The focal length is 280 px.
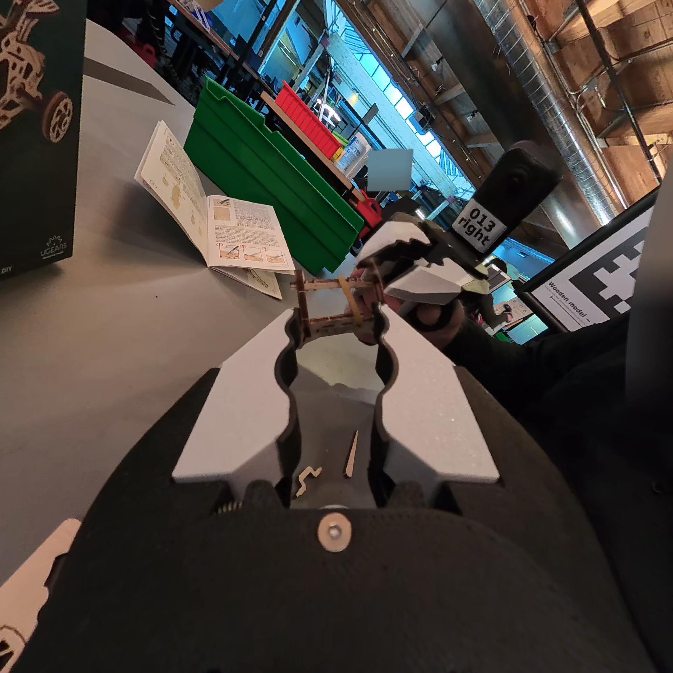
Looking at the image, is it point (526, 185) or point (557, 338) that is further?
point (557, 338)

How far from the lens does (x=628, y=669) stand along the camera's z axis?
3.9cm

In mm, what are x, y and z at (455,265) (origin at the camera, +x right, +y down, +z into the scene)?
(90, -53, 212)

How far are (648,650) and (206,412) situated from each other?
25.7 centimetres

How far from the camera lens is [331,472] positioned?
0.216 m

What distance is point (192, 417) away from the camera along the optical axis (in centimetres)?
7.5

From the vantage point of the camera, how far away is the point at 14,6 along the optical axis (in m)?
0.096

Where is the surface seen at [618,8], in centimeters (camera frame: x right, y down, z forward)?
(228.1, -265.0, 228.4)

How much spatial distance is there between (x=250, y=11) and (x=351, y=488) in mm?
6926

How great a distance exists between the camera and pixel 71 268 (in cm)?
17.4

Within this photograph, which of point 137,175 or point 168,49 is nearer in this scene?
point 137,175

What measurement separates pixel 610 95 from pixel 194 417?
16.672 ft

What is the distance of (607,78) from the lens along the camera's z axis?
118.33 inches

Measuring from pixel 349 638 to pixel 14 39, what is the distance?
195mm

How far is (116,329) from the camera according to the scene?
16.9 cm

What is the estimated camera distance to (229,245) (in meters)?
0.305

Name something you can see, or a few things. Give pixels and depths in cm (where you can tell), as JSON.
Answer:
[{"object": "black-and-white sign", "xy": [600, 277], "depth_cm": 58.6}, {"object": "green bin", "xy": [262, 175], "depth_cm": 40.7}, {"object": "yellow rubber band", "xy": [350, 298]}, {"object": "grey table", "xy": [91, 346], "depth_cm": 15.3}, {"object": "open instruction booklet", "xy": [218, 222], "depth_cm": 33.1}]

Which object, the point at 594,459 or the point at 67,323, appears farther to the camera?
the point at 594,459
